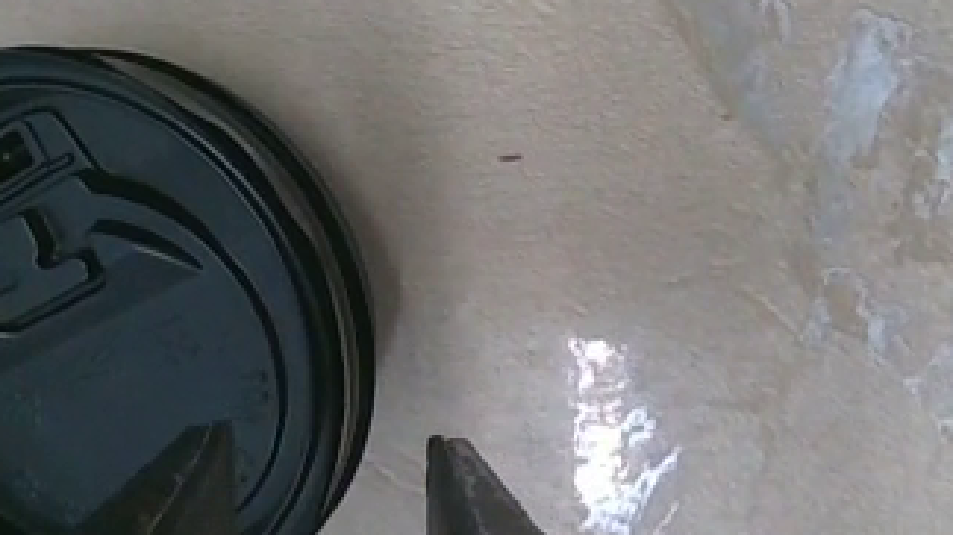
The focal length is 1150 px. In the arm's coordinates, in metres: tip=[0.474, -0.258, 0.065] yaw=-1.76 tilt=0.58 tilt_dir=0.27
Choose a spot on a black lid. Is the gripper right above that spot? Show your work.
Black lid: at (51, 260)
Going straight down, the gripper lands at: (395, 363)
Gap right in the image ~ -0.050 m
Gap up in the image ~ 0.017 m
Image right, in the arm's axes = (cos(yaw), sin(yaw)) = (cos(-1.76), sin(-1.76)) = (-0.188, -0.982)
Image up, in the arm's axes = (-sin(yaw), cos(yaw)) = (0.982, -0.188)
Move = gap right * image right + gap up * image up = -0.050 * (-0.188, -0.982) + 0.017 * (0.982, -0.188) = (0.026, 0.046) m
New position = tip + move = (0.474, -0.258) + (0.026, 0.046) = (0.500, -0.212) m
Distance to move = sqrt(0.026**2 + 0.046**2) = 0.053 m
Lined up (within 0.02 m)? 0.053 >= 0.02, so no
